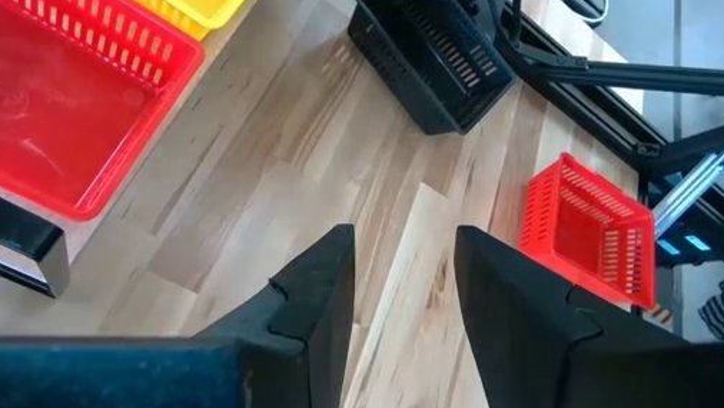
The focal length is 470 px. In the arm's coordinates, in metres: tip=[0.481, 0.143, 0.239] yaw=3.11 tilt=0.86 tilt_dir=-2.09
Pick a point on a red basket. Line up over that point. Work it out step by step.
Red basket: pixel (30, 85)
Spot straight below the gripper: (210, 318)
Error right in the picture: about -0.129 m
Error up in the picture: about 0.131 m
Picture right, in the arm's axes = (cos(yaw), sin(yaw)) = (cos(3.11), sin(3.11)) = (-1.000, 0.032)
Picture up, in the arm's axes = (-sin(yaw), cos(yaw)) = (-0.032, -1.000)
Move = error right * picture right + error up * picture up = -0.129 * (-1.000, 0.032) + 0.131 * (-0.032, -1.000) = (0.125, -0.135) m
Target = tip + move = (0.481, 0.143) + (0.125, -0.135) = (0.606, 0.008) m
Distance to move = sqrt(0.125^2 + (-0.135)^2) = 0.184 m
Lined up to begin with (within 0.02 m)? 0.184 >= 0.02, so no
